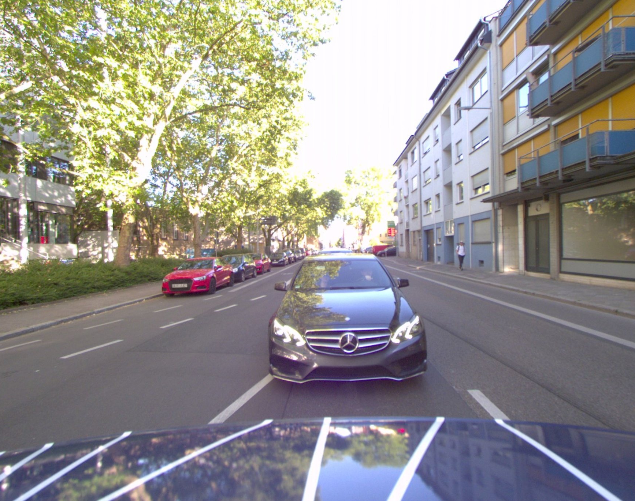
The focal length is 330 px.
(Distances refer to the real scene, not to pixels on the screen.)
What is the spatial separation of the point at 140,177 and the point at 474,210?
18124 mm

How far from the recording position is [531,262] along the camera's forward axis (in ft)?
47.4

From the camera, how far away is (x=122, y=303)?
452 inches

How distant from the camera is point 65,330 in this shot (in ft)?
27.4

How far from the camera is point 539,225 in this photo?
13751 mm

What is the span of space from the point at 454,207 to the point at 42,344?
75.6 ft

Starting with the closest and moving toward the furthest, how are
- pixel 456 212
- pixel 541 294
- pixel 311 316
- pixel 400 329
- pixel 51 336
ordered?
pixel 400 329 < pixel 311 316 < pixel 51 336 < pixel 541 294 < pixel 456 212

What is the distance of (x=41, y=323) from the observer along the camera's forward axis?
28.1 ft

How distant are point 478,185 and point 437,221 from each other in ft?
25.9

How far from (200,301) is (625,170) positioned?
13548mm

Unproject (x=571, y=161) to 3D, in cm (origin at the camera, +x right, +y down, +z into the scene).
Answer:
(773, -268, 983)

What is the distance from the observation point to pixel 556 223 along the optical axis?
12.6 metres

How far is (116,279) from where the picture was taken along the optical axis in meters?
13.7

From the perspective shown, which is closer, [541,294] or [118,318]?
[118,318]

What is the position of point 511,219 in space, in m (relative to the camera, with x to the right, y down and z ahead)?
(9.85, -1.53, 16.44)

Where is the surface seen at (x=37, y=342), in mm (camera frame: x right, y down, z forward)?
(-5827, 1919, 7187)

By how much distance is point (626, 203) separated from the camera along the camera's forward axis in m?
12.3

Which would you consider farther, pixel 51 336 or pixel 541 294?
pixel 541 294

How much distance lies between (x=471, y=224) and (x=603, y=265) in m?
10.2

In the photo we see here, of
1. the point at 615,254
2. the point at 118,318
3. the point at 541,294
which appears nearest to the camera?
the point at 118,318

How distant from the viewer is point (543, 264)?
532 inches

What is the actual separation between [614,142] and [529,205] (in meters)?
5.97
